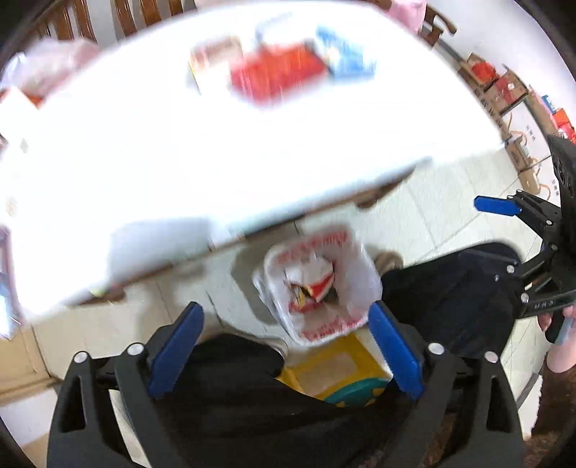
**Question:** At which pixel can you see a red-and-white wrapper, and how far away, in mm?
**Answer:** (320,288), 589 millimeters

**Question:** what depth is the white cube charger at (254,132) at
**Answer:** I can't find the white cube charger in this picture.

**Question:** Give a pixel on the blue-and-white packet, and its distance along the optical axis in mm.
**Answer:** (346,58), 185 millimeters

